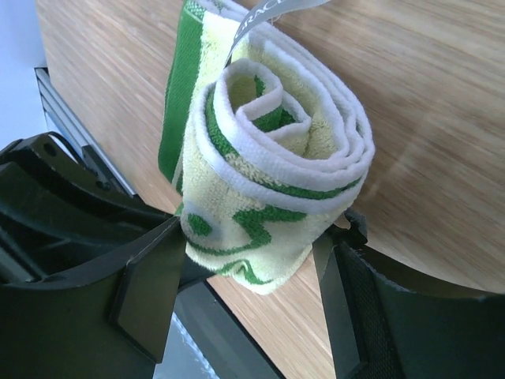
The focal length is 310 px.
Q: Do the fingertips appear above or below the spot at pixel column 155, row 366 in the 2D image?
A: Above.
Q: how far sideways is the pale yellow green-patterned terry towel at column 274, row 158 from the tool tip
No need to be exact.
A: 0.01 meters to the right.
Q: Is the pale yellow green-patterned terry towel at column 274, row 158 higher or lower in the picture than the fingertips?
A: Higher.
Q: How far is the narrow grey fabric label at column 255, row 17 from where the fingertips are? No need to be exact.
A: ~0.09 meters.
